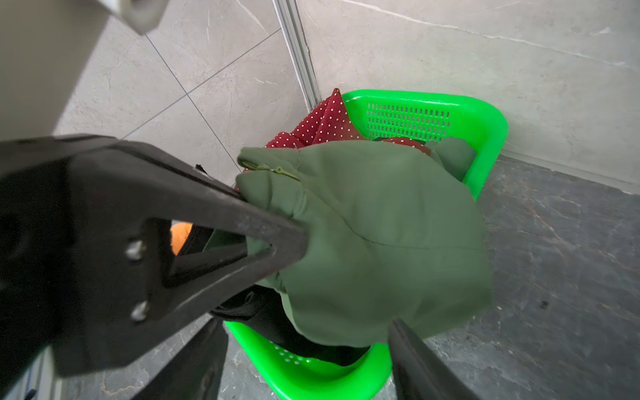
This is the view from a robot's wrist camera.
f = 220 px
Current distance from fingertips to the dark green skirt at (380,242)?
About 0.064 m.
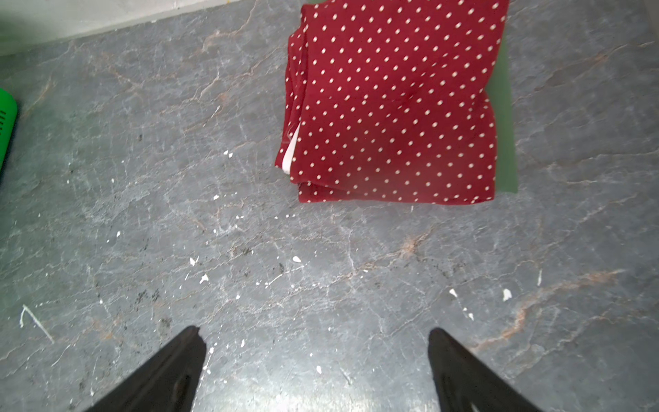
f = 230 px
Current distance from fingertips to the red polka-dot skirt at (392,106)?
About 0.188 m.
